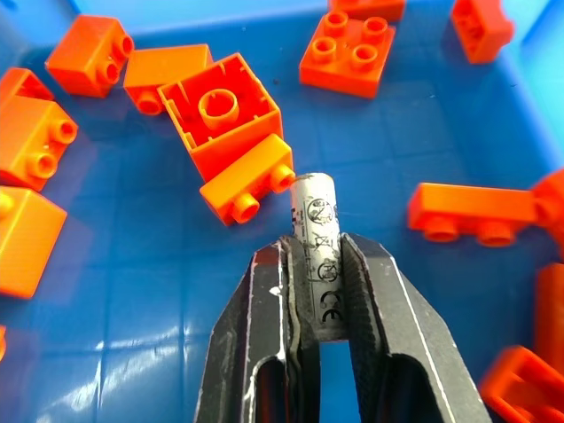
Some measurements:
<question>Is the battery near [317, 250] nearer the camera than the point at [122, 159] is? Write 1 for yes and 0 for no.</question>
<answer>1</answer>
<question>Is the orange bricks near [231, 145] nearer the camera than the point at [121, 120] is? Write 1 for yes and 0 for no.</question>
<answer>1</answer>
<question>Is the point at [447, 52] nearer the camera than the point at [279, 133] is? Write 1 for yes and 0 for no.</question>
<answer>0</answer>
<question>Report the depth value at the point at [182, 403]. [inches] No need to be exact.</question>
<answer>4 inches.</answer>
<question>How far back from the lens is the point at [186, 350], in inches? No need to be exact.</question>
<answer>4 inches.</answer>
<question>What is the distance between the camera and the point at [121, 257], in inches? No need to be exact.</question>
<answer>5 inches.</answer>
<question>Using depth, how far is the point at [122, 159] from the orange bricks near [231, 145], in inches? No need to be exact.</question>
<answer>2 inches.</answer>
